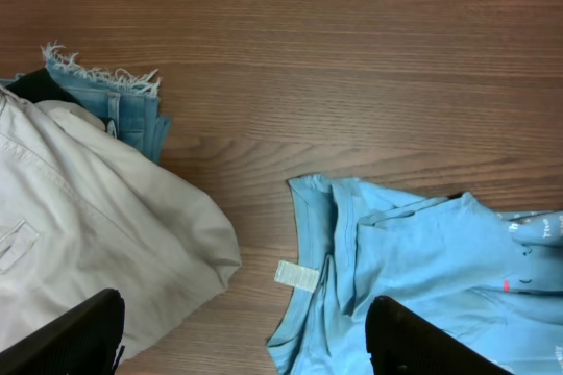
Sideways move to line up with the blue cloth at (x=478, y=266), please. In centimetres, please. Tell me briefly.
I'd say 26.9 centimeters to the right.
Distance from the jaw tips to the blue cloth at (x=478, y=266) along the approach axis? In centimetres, please. Tell me briefly.
24.3 centimeters or so.
